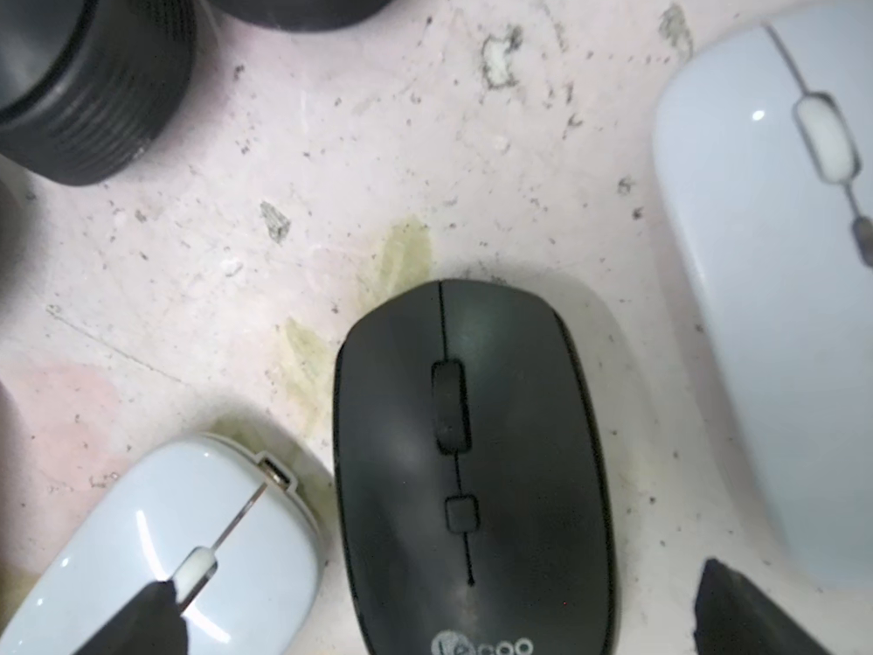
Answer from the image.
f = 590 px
A person facing toward the camera: which side of the white mouse near (861, 247) is the black mouse near (476, 520) on for them, right or left?
a) left
b) right

b

If the camera turned toward the white mouse near (861, 247) and badly overshot, from which edge of the view would the white mouse near (861, 247) leave, right or left?
a) right
b) left

b

If pixels are streamed from the bottom row upward, does the white mouse near (861, 247) arrive before the black mouse near (476, 520)?
a) yes
b) no

b

